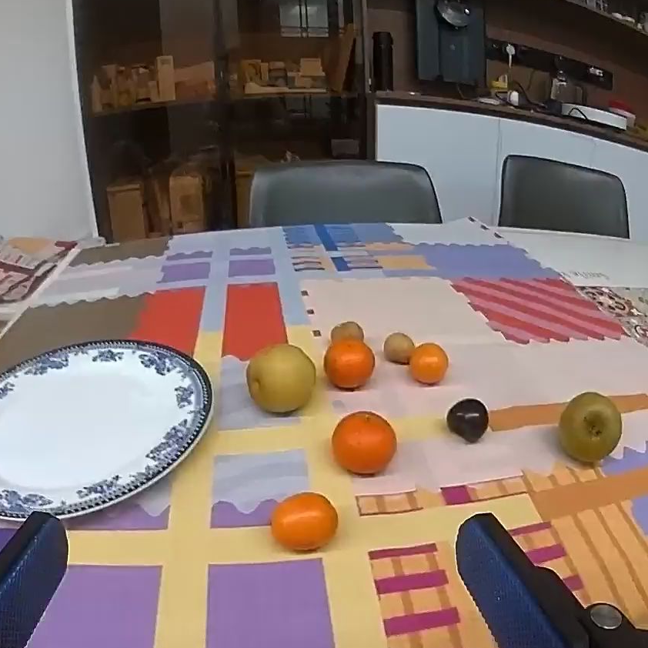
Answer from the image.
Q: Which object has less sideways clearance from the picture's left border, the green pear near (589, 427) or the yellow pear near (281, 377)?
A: the yellow pear
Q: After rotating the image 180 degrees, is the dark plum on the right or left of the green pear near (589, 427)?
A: right
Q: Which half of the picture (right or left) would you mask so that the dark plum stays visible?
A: left
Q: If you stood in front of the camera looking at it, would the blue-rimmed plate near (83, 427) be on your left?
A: no
